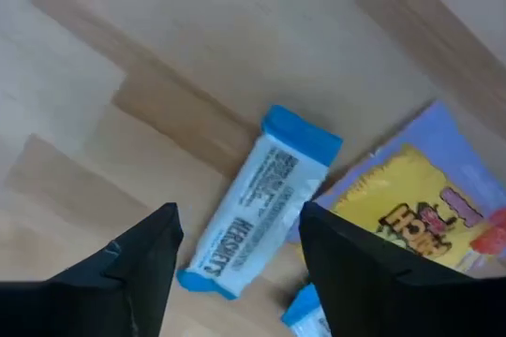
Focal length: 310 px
Input: Would pulling the blue-and-white candy near <255, 215> toward the yellow packet near <415, 206> mean dragging it to the left in the image?
Output: no
Input: Tapping the yellow packet near <415, 206> on its left side as the camera sees it: will that move the yellow packet near <415, 206> away from the blue-and-white candy near <255, 215>?
Output: yes
